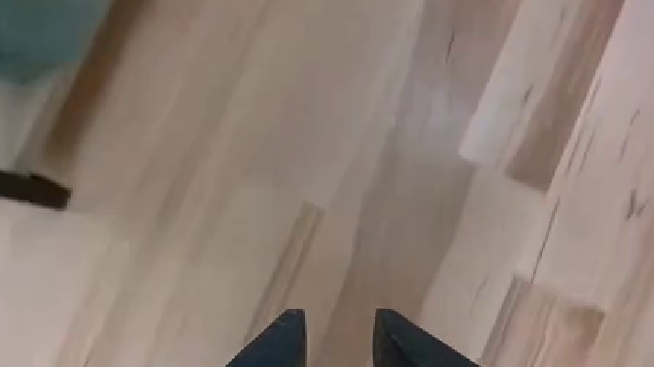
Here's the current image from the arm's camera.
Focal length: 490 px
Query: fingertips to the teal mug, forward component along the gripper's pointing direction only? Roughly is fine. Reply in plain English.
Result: About 0.07 m, forward only.
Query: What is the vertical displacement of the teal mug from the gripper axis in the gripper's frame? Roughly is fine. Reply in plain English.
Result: Just 0.07 m up.
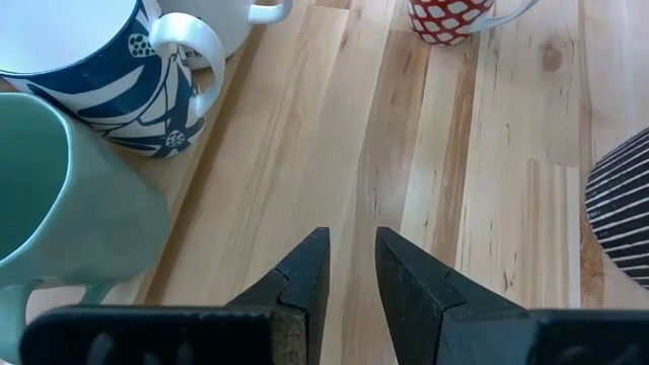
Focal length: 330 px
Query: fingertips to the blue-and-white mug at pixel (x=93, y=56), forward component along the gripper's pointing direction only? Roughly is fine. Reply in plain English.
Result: About 0.06 m, forward only.
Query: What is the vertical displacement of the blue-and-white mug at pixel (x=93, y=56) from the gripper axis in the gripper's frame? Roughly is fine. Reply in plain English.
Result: Just 0.06 m up.
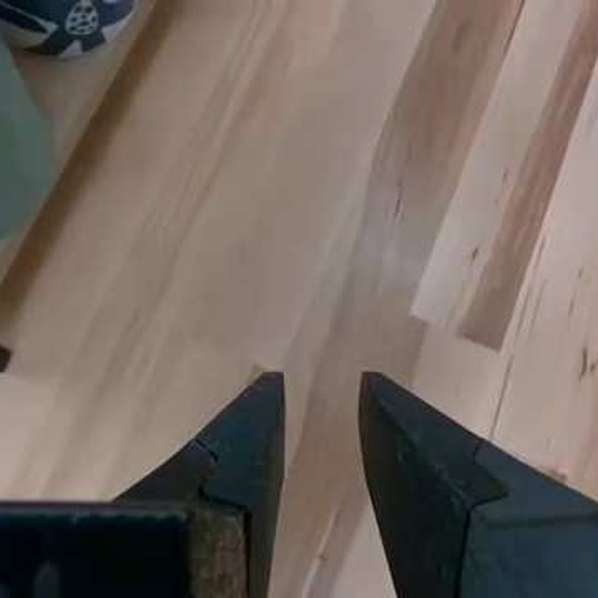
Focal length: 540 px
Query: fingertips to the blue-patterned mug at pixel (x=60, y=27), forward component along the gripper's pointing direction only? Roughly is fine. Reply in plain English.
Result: About 0.13 m, forward only.
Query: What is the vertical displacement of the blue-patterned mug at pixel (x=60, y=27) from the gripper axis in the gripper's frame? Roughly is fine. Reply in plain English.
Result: Just 0.09 m up.
